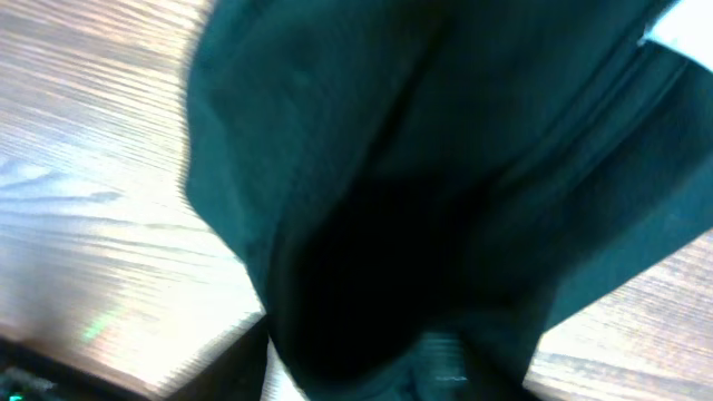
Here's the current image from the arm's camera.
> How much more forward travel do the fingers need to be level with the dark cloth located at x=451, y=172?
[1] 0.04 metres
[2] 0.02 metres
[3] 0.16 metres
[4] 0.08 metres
[4] 0.08 metres
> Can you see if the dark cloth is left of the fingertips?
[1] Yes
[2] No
[2] No
